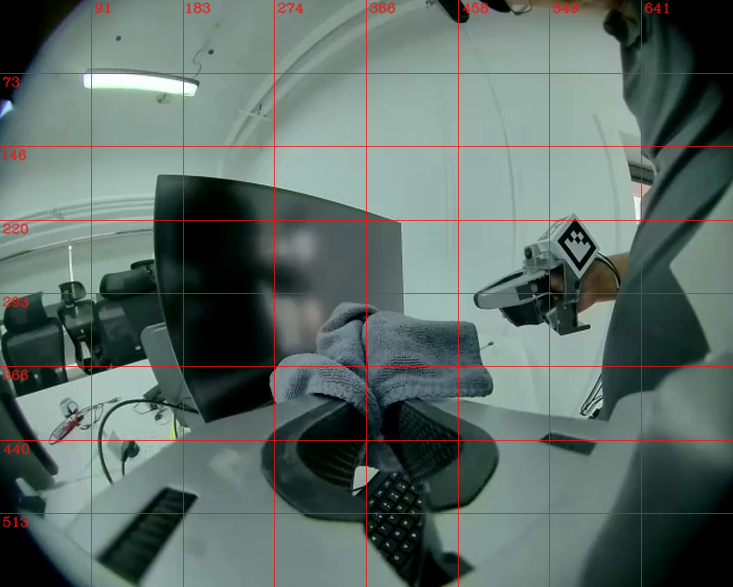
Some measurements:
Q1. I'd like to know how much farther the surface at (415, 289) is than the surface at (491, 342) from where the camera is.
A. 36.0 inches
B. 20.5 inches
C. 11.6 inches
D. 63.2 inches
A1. C.

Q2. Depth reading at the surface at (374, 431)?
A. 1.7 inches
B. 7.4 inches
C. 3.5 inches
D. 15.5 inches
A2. C.

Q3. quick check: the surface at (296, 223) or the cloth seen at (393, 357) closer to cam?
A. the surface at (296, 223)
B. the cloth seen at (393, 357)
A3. B.

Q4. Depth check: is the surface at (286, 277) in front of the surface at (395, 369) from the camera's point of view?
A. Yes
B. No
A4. B.

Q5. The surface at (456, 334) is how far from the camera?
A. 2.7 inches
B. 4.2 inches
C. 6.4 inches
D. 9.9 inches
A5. B.

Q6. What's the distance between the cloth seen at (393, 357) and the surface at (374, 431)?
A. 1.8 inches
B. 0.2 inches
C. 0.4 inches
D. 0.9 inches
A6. A.

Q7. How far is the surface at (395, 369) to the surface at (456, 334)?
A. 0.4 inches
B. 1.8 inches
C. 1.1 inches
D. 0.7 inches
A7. B.

